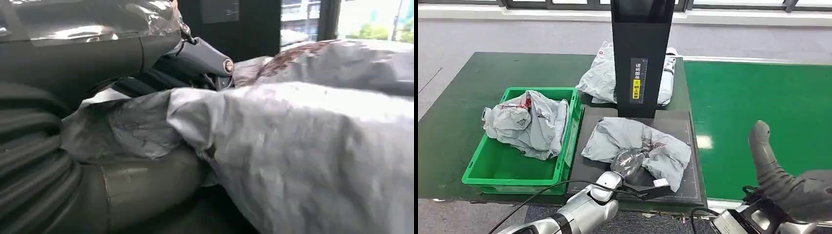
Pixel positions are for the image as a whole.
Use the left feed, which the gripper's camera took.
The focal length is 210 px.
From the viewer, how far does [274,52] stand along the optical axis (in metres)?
0.320

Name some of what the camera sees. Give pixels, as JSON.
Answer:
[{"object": "parcel", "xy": [303, 146]}]

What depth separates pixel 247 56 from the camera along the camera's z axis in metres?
0.333

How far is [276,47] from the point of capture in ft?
1.035
